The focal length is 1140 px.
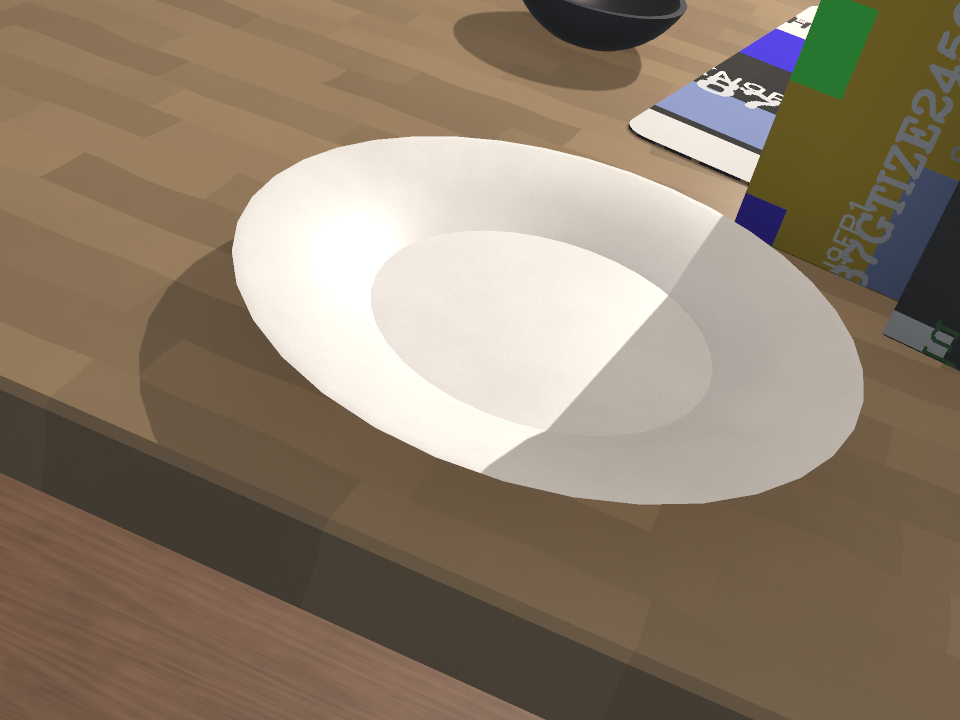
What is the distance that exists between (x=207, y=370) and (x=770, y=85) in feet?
1.11

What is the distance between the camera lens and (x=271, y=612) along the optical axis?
1009 mm

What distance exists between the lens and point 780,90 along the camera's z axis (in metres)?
0.51

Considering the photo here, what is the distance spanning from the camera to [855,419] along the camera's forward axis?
277 mm

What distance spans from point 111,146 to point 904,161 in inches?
9.40

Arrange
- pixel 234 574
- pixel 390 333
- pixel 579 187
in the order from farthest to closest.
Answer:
1. pixel 579 187
2. pixel 390 333
3. pixel 234 574

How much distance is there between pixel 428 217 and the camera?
0.33m

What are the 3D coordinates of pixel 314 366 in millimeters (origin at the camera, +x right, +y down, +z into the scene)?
(-36, 1, 249)

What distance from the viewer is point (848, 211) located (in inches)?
14.23

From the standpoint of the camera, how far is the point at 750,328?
1.037 feet

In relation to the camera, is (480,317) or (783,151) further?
(783,151)

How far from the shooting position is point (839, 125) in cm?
35.1

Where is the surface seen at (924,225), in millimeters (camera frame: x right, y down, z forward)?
(137, -41, 352)

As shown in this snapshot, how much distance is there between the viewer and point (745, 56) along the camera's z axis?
21.20 inches

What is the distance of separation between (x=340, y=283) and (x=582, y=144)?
0.16 metres

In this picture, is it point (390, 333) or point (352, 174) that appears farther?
point (352, 174)

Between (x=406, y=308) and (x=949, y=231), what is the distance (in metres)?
0.16
